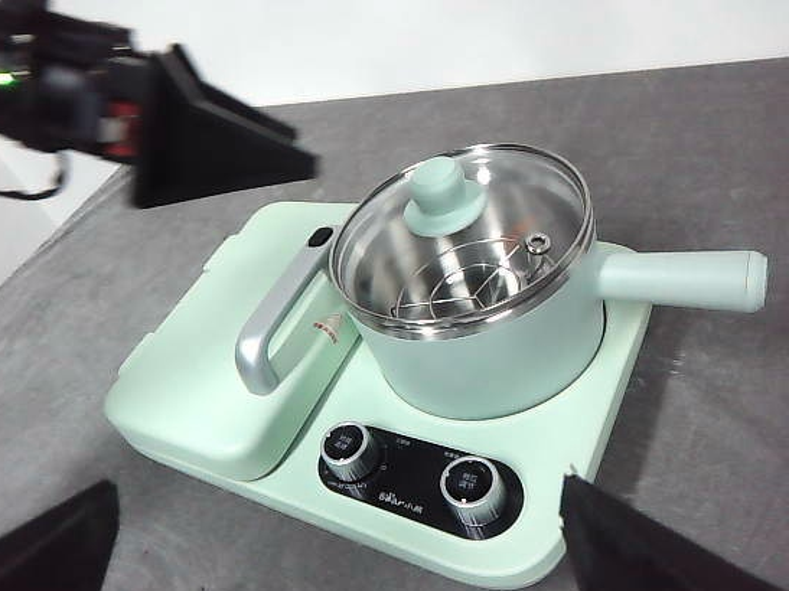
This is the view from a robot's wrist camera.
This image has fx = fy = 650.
Given the knob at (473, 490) and the lid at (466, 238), the object that is smaller in reality is the knob.
Sliding the knob over to the lid would move it in the image in this vertical direction: up.
